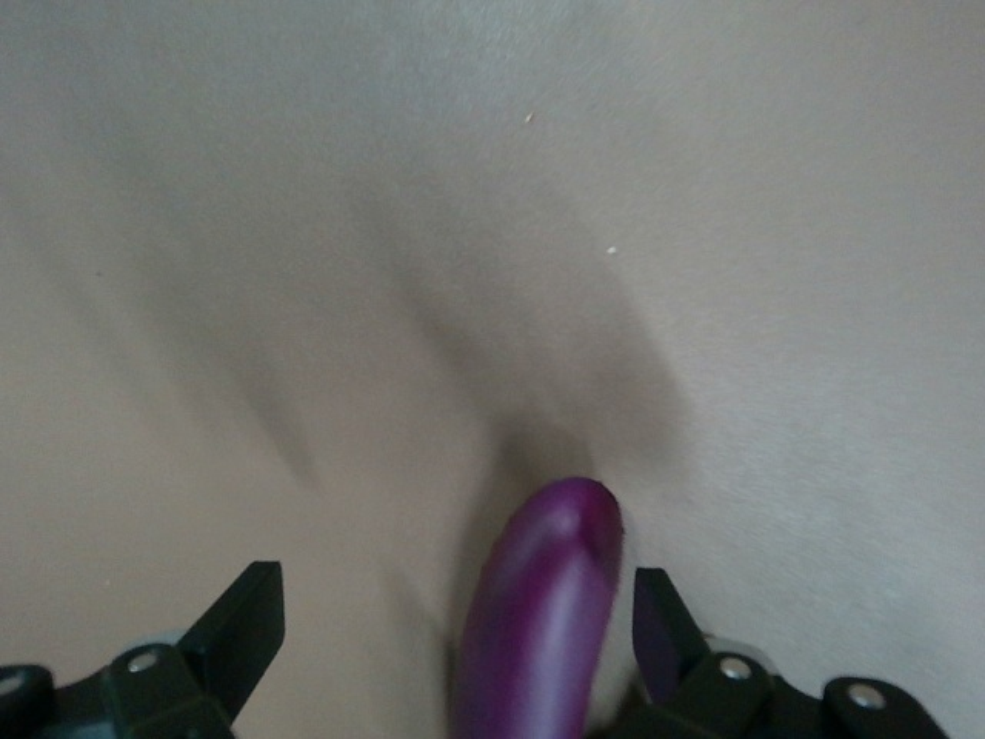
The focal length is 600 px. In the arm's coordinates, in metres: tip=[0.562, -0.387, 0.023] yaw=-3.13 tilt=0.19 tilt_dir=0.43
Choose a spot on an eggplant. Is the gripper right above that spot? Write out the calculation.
Eggplant: pixel (548, 581)
Where the gripper would land: (478, 559)
Offset right in the image ≈ 0.025 m
Offset up in the image ≈ 0.012 m (measured in the arm's xy plane; from this camera angle, the point appears below the landing spot)
Image right, in the arm's axes = (cos(yaw), sin(yaw)) = (cos(-3.13), sin(-3.13)) = (-1.000, -0.012)
Image up, in the arm's axes = (-sin(yaw), cos(yaw)) = (0.012, -1.000)
Move = offset right * image right + offset up * image up = 0.025 * (-1.000, -0.012) + 0.012 * (0.012, -1.000) = (-0.025, -0.012) m
Goal = tip + move = (0.562, -0.387) + (-0.025, -0.012) = (0.537, -0.399) m
Distance to move = sqrt((-0.025)^2 + (-0.012)^2) = 0.028 m
Lined up (within 0.02 m)? 0.028 >= 0.02, so no
